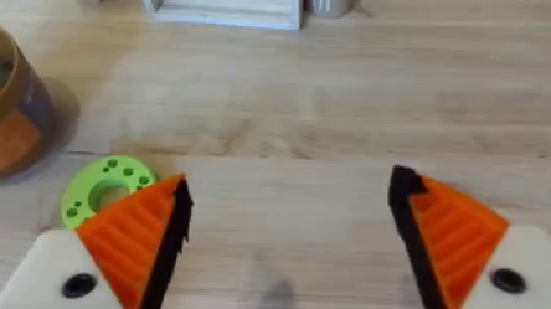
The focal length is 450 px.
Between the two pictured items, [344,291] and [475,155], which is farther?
[475,155]

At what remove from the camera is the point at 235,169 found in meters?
0.458

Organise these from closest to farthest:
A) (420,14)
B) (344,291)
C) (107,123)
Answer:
(344,291)
(107,123)
(420,14)

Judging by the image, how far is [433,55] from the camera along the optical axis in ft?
1.708

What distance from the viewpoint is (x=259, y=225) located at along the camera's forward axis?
427 mm

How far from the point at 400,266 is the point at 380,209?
56 millimetres

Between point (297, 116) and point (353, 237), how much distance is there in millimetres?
145

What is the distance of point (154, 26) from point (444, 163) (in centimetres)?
37.5

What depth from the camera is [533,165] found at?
447 millimetres

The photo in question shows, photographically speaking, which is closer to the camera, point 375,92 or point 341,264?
point 341,264

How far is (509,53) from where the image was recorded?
51.7 centimetres

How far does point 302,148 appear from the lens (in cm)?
46.7

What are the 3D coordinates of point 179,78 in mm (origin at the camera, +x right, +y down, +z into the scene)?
(-109, -86, 518)

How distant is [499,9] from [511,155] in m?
0.207

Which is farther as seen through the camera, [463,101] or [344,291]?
[463,101]

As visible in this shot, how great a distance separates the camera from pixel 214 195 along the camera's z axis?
0.444 m

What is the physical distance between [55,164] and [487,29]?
508 mm

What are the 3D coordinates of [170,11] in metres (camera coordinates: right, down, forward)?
(-0.129, -0.176, 0.562)

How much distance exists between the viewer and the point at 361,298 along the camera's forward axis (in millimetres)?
391

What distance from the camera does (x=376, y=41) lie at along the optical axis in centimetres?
53.3

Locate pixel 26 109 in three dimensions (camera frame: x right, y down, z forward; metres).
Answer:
(-0.230, -0.041, 0.422)

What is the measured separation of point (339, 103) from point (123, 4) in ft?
1.018

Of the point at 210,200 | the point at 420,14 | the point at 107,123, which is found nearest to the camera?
the point at 210,200
